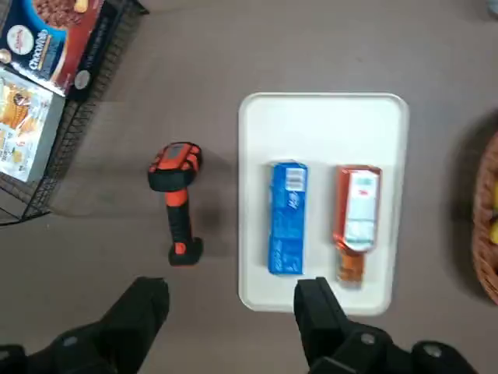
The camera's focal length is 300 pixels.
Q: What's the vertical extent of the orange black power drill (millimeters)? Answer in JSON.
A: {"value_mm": 94}
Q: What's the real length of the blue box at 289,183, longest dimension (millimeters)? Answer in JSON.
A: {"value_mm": 178}
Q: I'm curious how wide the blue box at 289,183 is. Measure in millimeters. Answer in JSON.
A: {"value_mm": 52}
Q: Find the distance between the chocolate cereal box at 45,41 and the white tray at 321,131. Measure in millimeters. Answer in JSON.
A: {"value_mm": 432}
